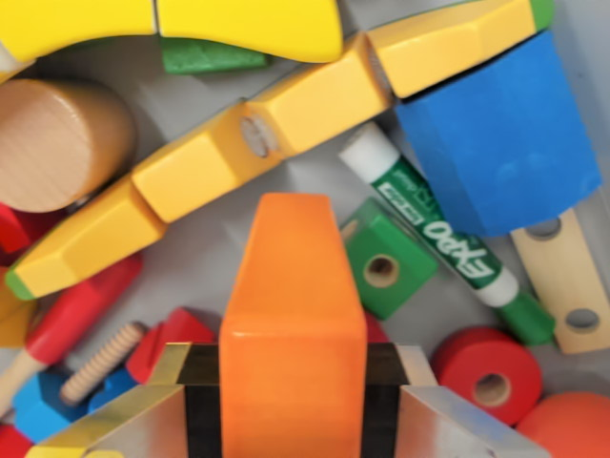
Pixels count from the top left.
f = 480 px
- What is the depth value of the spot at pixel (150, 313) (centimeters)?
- 21.7 cm
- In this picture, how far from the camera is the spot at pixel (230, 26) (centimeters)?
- 12.9 cm
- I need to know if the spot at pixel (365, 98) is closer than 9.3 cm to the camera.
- no
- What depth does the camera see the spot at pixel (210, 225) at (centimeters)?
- 20.6 cm
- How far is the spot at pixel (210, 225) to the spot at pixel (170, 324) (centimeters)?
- 4.5 cm
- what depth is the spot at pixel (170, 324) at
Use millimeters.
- 206 mm
